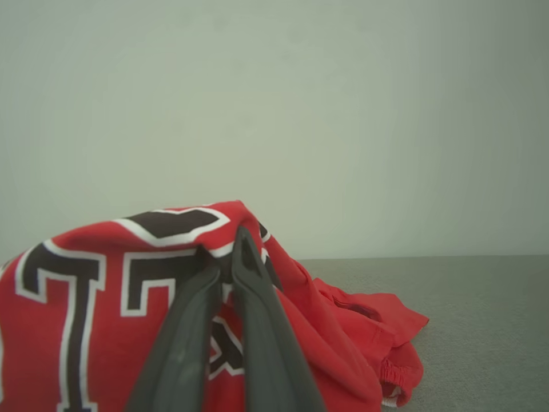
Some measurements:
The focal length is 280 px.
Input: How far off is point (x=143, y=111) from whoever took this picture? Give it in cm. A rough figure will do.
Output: 55 cm
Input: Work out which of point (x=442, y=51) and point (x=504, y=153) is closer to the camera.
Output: point (x=442, y=51)
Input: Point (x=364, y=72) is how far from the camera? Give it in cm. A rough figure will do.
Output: 60 cm
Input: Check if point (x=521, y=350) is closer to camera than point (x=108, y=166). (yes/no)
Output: yes
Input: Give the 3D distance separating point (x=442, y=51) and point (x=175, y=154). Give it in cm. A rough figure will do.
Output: 57 cm
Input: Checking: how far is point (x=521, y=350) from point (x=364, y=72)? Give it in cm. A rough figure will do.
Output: 52 cm
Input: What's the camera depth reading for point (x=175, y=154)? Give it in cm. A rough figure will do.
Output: 59 cm
